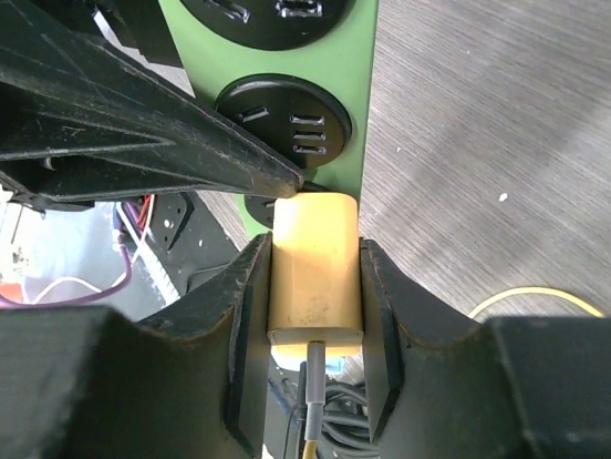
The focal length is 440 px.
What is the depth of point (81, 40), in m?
0.091
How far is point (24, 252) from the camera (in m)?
0.815
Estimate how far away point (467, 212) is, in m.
0.276
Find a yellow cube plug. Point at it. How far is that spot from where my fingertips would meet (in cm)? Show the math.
Where the fingertips would meet: at (318, 246), depth ≈ 14.9 cm
Yellow cube plug: at (316, 277), depth ≈ 12.1 cm
Forward = object depth - fingertip depth = 12.1 - 14.9 = -2.8 cm
Right of the fingertips ≈ 0.0 cm
Down from the fingertips ≈ 0.5 cm
Total distance = √(forward² + right² + down²) = √((-2.8)² + 0.0² + 0.5²) = 2.8 cm
